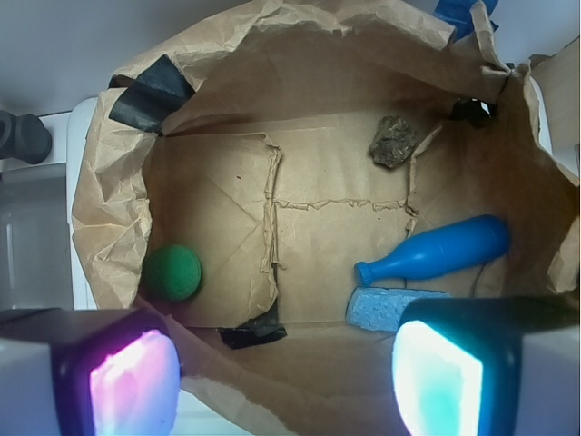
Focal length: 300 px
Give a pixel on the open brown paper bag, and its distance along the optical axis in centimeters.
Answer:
(227, 82), 20.2 centimetres
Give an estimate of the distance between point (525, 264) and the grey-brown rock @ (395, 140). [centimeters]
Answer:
Roughly 11.7 centimetres
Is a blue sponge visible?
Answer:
Yep
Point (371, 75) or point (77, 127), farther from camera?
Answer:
Point (77, 127)
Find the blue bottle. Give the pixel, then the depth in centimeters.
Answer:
(436, 250), 20.1 centimetres
